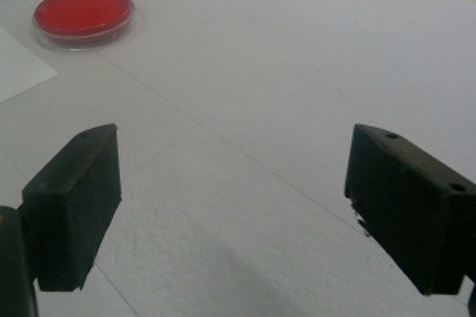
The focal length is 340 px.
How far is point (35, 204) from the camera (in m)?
0.066
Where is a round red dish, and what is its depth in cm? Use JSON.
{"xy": [84, 14], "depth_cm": 26.8}
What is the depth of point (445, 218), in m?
0.066
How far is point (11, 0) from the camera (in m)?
0.312
